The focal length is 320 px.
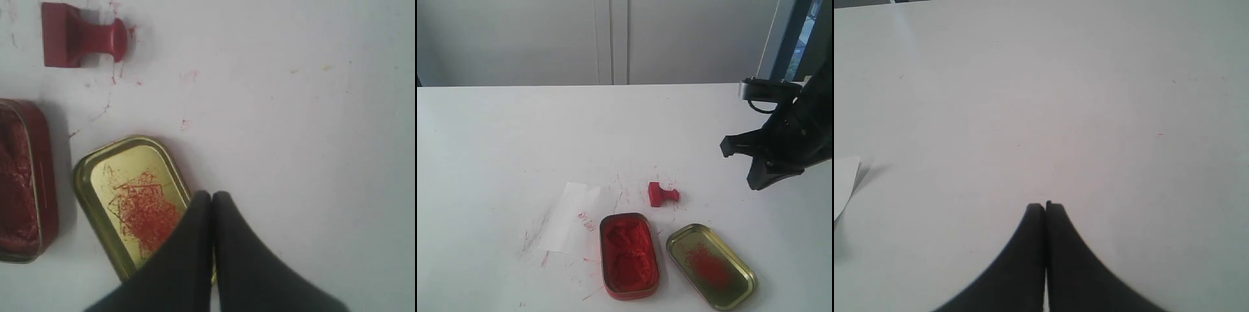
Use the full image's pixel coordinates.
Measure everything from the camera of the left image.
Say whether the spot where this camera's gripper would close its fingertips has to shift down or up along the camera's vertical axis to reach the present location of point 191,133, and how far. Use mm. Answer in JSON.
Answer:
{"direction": "up", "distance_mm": 40}

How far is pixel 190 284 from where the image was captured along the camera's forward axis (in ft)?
0.22

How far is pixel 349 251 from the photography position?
22.8 cm

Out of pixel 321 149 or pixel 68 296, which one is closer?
pixel 321 149

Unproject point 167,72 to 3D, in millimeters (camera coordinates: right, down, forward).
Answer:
(-28, -49, 227)

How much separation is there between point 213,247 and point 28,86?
21.5 cm

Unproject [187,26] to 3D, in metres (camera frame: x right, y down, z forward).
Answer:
(-0.013, -0.078, 0.219)

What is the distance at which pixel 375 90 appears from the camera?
0.677 feet

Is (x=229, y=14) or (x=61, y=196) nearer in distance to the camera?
(x=229, y=14)

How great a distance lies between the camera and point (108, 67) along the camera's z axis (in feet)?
0.76

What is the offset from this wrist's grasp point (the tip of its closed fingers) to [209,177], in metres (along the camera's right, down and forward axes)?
(0.000, -0.007, 0.115)

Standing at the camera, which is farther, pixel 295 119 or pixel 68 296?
pixel 68 296

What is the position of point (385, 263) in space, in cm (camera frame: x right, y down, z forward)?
(12.5, 8.5, 22.6)

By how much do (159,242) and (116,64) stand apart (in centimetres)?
13.9

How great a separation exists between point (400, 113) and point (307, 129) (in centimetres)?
5.7

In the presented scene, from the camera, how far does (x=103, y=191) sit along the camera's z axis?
0.25 m

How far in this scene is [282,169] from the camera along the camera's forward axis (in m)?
0.23

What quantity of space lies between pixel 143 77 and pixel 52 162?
0.10m

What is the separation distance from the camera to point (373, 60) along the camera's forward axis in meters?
0.20

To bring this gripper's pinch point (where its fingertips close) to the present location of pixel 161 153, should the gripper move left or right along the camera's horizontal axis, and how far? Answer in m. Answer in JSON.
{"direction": "left", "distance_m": 0.035}

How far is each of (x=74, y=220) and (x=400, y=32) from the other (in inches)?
10.58

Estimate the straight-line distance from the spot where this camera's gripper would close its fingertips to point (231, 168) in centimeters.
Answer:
11.3

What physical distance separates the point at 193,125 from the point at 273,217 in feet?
0.29

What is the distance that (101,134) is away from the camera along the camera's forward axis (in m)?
0.24

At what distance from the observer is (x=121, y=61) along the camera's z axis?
231mm
